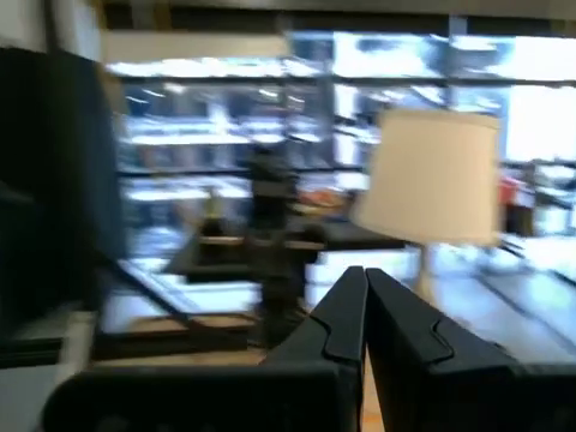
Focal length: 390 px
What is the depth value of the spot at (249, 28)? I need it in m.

The range from the camera to the spot at (249, 28) is 3.241 metres.

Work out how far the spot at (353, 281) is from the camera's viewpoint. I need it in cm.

Seen from the camera, the spot at (353, 281) lies at a depth of 9.3 centimetres.

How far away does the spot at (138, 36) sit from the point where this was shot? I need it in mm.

The depth of the spot at (138, 36) is 3222 millimetres.

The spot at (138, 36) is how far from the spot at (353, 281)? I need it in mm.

distance from the spot at (353, 281) to the spot at (138, 36) is roughly 3648 millimetres

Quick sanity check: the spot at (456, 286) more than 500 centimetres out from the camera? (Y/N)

N

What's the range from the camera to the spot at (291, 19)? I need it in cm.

Looking through the camera, the spot at (291, 19) is about 323.8 centimetres away.

